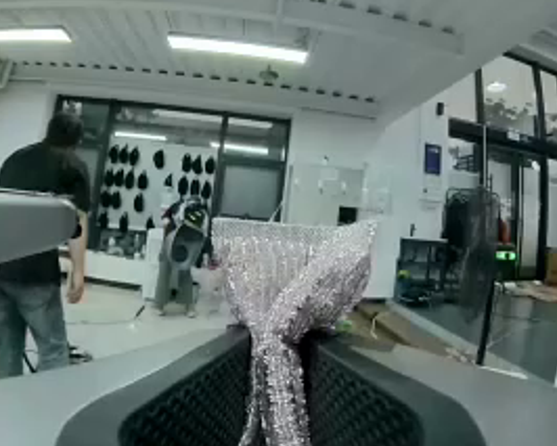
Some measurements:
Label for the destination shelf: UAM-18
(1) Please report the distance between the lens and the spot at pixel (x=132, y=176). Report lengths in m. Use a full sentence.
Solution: The z-distance from the camera to the spot at pixel (x=132, y=176) is 3.87 meters.
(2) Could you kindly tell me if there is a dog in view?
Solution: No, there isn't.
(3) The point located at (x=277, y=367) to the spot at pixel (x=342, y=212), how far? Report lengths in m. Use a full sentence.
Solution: The real-world distance between the point located at (x=277, y=367) and the spot at pixel (x=342, y=212) is approximately 3.70 meters.
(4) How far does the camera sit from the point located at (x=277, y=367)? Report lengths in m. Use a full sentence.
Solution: Along the camera's viewing axis, the point located at (x=277, y=367) is 0.10 meters out.
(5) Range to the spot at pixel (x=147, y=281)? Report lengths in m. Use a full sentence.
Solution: Relative to the camera, the spot at pixel (x=147, y=281) sits at a depth of 3.49 meters.
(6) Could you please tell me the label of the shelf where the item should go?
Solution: The item should go to the shelf labelled UAM-18.
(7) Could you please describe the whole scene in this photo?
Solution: A dark gripper holds a sparkly, silvery piece of material in a bright indoor room with white walls and ceiling lights. A person in a dark top and jeans stands on the left, and many black items hang in rows in the background. On the right there are a dark rack and large glass panels.
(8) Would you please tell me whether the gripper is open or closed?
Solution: Closed on an item.
